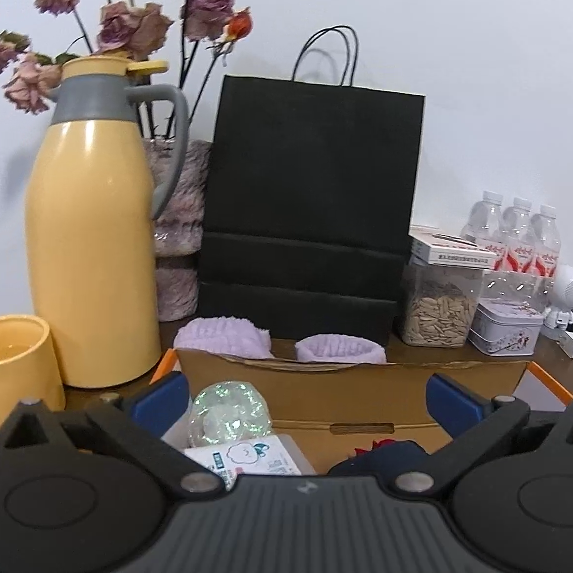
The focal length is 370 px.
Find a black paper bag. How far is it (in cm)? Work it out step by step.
Position in the image: (313, 209)
Edge pixels: (205, 199), (410, 222)
Span in the image = √((410 − 205)² + (222 − 199)²) = 206 px
True span ≈ 24.7 cm
Distance = focal length × true span / span in the image = 370 × 24.7 / 206 = 44.4 cm
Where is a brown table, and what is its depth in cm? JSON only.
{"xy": [567, 366], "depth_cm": 44.0}
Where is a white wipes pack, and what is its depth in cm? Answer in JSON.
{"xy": [253, 457], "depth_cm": 17.8}
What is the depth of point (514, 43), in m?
0.44
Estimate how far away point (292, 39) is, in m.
0.45
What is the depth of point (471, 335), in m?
0.50
